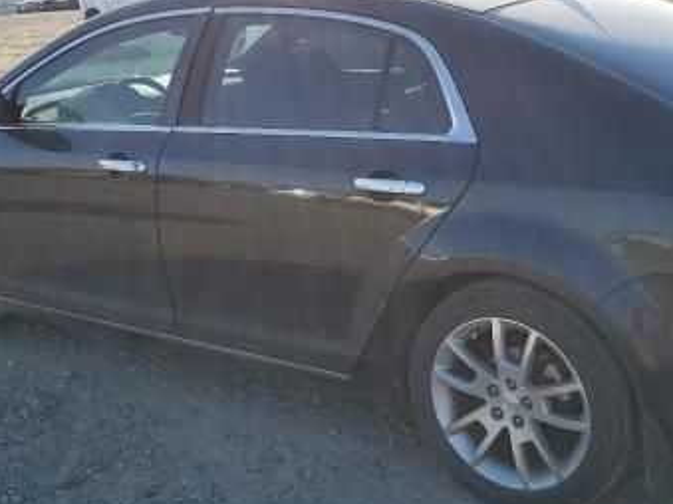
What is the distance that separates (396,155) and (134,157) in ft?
3.85

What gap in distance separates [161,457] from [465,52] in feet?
5.89

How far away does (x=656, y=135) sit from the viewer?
2812 millimetres

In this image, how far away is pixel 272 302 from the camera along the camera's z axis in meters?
3.63

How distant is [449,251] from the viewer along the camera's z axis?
10.2 ft

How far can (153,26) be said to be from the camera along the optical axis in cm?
408

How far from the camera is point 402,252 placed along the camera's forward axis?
323 cm

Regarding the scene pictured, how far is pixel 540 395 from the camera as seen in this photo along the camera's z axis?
3064 mm

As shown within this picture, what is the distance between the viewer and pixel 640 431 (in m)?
2.93

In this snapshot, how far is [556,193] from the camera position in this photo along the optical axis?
2.92 m

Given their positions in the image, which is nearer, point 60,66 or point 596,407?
point 596,407

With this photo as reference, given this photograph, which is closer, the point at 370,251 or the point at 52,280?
the point at 370,251

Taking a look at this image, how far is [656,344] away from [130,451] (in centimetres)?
200

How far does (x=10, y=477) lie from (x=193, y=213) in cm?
112

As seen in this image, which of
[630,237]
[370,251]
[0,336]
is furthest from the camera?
[0,336]

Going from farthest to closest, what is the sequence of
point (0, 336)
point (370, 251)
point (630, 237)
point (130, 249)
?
point (0, 336)
point (130, 249)
point (370, 251)
point (630, 237)

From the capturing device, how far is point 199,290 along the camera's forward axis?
3.84 meters

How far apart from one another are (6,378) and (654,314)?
2.88 metres

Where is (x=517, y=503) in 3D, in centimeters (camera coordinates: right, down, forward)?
(57, 79, 318)

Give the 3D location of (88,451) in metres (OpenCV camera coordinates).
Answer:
(-0.90, 0.73, 3.85)

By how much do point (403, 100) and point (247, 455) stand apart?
1385mm

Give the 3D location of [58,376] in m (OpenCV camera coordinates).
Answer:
(-1.17, 0.53, 4.48)

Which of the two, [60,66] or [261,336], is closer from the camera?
[261,336]
